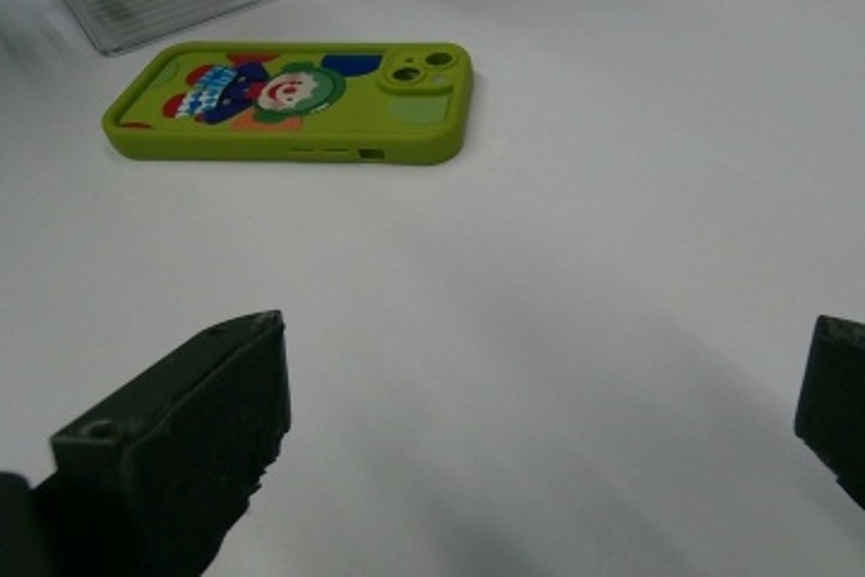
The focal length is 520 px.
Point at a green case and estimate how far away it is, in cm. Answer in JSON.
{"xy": [229, 102], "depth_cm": 22.7}
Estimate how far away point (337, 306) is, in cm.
17.3
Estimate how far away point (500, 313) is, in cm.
16.8
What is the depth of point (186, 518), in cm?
6.1
